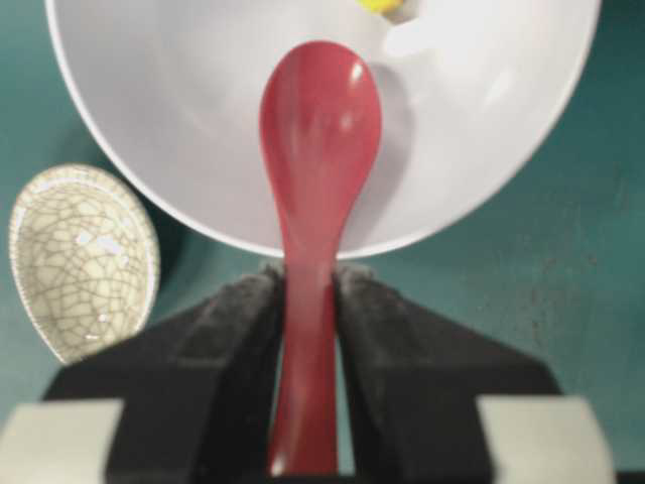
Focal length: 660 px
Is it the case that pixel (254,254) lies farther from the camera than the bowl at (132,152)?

yes

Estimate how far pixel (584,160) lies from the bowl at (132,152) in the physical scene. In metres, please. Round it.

0.16

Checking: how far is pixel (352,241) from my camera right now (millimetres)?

204

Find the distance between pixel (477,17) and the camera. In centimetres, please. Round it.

22

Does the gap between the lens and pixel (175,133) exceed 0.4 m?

no

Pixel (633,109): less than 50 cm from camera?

yes

